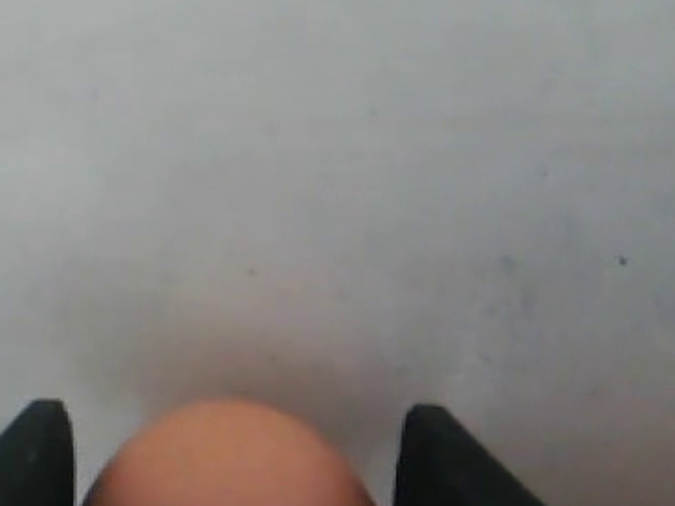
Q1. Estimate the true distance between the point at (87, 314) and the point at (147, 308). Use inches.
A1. Approximately 0.4 inches.

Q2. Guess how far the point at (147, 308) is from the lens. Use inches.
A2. Approximately 5.0 inches.

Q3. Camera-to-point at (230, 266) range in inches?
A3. Approximately 4.9 inches.

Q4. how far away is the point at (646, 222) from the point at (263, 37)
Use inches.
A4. Approximately 2.1 inches.

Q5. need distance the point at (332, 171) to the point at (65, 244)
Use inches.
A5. Approximately 1.5 inches.

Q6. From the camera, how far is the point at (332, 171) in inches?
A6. Approximately 4.6 inches.

